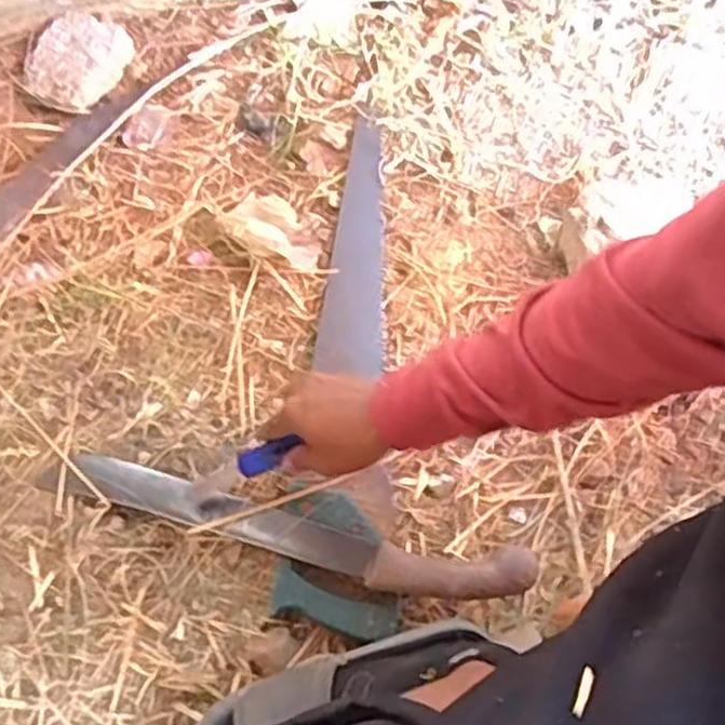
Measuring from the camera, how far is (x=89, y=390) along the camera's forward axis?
72.4 cm

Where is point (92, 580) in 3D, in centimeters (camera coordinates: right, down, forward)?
(-22.1, 17.8, 68.2)

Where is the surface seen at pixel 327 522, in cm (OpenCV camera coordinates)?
(-2.8, 13.3, 68.8)

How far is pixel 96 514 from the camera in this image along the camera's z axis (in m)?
0.699

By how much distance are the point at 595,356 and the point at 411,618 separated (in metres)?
0.352

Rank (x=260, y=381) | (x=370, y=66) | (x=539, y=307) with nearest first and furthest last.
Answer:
1. (x=539, y=307)
2. (x=260, y=381)
3. (x=370, y=66)

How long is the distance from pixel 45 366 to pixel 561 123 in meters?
0.568

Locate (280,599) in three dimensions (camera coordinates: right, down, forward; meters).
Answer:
(-0.066, 0.190, 0.666)

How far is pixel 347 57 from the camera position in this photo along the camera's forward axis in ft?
2.935

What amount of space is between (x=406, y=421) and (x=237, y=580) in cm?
26.3

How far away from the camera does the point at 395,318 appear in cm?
77.1

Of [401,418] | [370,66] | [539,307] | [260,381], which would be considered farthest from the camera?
[370,66]

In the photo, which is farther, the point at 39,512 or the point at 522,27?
the point at 522,27

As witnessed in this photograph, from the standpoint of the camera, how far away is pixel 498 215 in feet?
2.674

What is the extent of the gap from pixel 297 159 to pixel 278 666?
481 mm

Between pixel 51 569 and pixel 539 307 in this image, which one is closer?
pixel 539 307

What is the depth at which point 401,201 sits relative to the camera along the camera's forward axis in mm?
807

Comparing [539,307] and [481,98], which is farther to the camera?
[481,98]

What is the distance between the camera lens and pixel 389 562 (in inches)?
25.97

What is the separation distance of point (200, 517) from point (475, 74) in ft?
1.738

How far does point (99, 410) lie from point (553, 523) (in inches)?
16.28

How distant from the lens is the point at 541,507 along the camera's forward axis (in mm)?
733

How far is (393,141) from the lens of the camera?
0.811m
